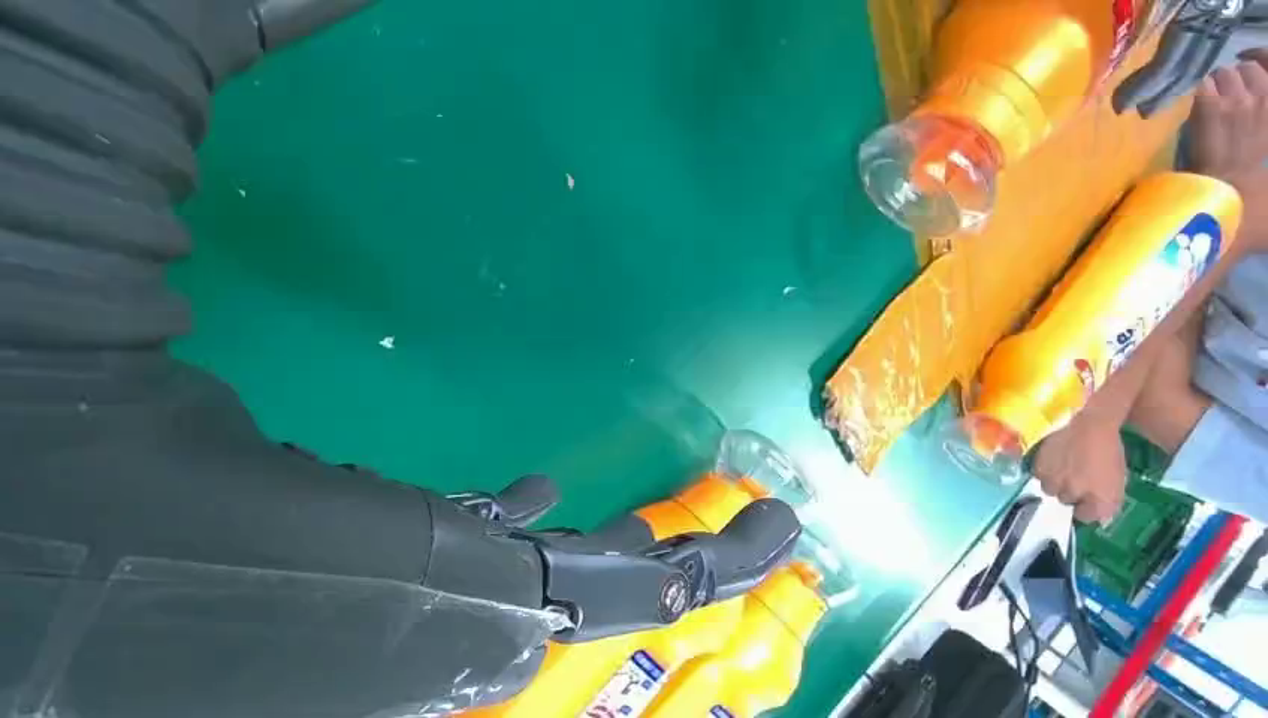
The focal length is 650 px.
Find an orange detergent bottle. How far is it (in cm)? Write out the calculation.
Pixel: (1168, 232)
Endpoints: (960, 458), (1216, 181)
Size in the image = √((1216 - 960)² + (458 - 181)²) = 377 px
True size ≈ 27.3 cm
Depth = focal length × true size / size in the image = 650 × 27.3 / 377 = 47.1 cm
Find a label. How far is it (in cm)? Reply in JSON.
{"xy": [1159, 283], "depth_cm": 45.6}
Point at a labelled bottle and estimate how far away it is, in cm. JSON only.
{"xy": [600, 676], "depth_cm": 28.2}
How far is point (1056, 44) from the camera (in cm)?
24.6
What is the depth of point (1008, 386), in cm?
45.1
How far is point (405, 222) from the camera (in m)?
0.200
